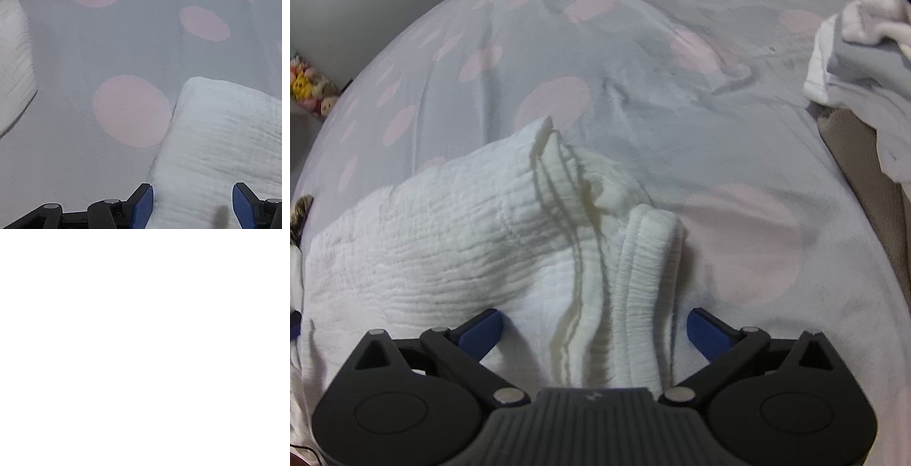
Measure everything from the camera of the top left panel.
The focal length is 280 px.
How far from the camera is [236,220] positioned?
160 mm

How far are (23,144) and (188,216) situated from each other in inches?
4.81

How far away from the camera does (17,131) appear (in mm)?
184

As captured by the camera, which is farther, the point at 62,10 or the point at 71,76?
the point at 62,10

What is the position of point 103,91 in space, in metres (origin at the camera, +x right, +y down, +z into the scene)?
(-0.031, -0.018, 0.220)

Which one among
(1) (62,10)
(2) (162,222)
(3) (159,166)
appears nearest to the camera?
(2) (162,222)

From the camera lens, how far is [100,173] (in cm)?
17.9

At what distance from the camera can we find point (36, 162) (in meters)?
0.174

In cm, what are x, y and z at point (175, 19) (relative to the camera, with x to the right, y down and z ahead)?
(3.8, -11.1, 30.0)

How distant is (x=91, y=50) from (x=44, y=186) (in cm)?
13.2

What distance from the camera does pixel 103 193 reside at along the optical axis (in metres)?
0.171

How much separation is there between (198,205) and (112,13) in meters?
0.218

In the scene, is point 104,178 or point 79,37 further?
point 79,37

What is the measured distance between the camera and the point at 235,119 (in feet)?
0.684

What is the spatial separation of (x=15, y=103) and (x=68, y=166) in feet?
0.217

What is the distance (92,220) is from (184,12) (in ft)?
0.943

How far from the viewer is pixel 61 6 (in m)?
0.274

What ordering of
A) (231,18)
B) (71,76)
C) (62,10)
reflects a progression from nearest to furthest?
(71,76), (62,10), (231,18)

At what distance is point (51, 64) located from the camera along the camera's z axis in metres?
0.226

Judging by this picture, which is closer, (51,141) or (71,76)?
(51,141)

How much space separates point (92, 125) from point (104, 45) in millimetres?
89

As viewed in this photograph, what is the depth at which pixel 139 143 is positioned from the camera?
0.649 ft

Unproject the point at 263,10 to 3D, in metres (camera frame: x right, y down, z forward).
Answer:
(0.187, -0.167, 0.373)
